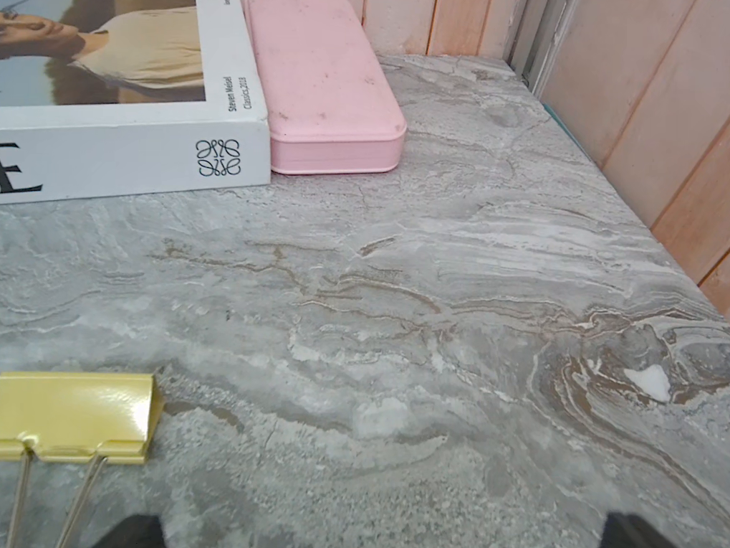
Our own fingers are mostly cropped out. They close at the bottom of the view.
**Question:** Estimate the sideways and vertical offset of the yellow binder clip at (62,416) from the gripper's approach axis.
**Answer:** left by 4.4 inches; down by 1.2 inches

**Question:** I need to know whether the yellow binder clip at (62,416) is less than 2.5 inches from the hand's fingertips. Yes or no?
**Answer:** no

